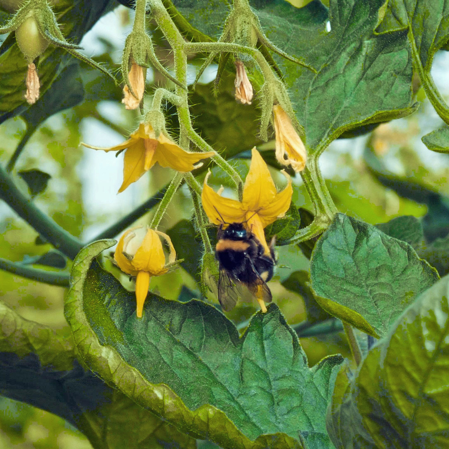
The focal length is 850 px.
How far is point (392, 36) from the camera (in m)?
0.178
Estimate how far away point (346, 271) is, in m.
0.157
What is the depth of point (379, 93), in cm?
17.7
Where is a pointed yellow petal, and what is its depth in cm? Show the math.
Pixel: (287, 141)
Opposite edges: (275, 104), (298, 172)
Span in the image = √((298 - 275)² + (172 - 104)²) = 72 px
Real span ≈ 1.4 cm
Distance = focal length × real span / span in the image = 850 × 1.4 / 72 = 16.5 cm
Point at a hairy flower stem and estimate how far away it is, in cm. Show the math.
Pixel: (166, 200)
Opposite edges: (152, 228), (180, 173)
Span in the image = √((180 - 152)² + (228 - 173)²) = 62 px
Real span ≈ 1.2 cm
Distance = focal length × real span / span in the image = 850 × 1.2 / 62 = 16.5 cm
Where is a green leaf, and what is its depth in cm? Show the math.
Pixel: (198, 363)
Opposite edges: (66, 303), (323, 418)
Span in the image = √((323 - 66)² + (418 - 303)²) = 282 px
Real span ≈ 5.2 cm
Distance = focal length × real span / span in the image = 850 × 5.2 / 282 = 15.7 cm
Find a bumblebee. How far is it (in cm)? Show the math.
Pixel: (243, 265)
Opposite edges: (236, 223), (262, 311)
Span in the image = √((262 - 236)² + (311 - 223)²) = 92 px
Real span ≈ 1.7 cm
Distance = focal length × real span / span in the image = 850 × 1.7 / 92 = 15.7 cm
